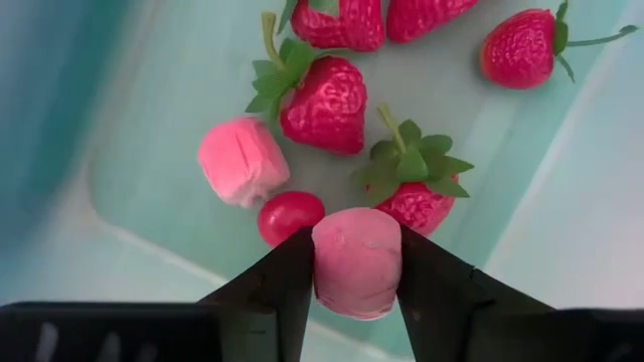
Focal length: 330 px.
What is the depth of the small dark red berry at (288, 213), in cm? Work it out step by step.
Real span ~ 2.4 cm
Edges: (258, 230), (317, 197)
Span in pixels = sqrt((317 - 258)**2 + (230 - 197)**2) = 68 px
Depth = focal length * real span / span in pixels = 330 * 2.4 / 68 = 11.6 cm
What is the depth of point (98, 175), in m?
0.137
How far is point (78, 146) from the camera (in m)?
0.134
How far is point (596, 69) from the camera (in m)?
0.132
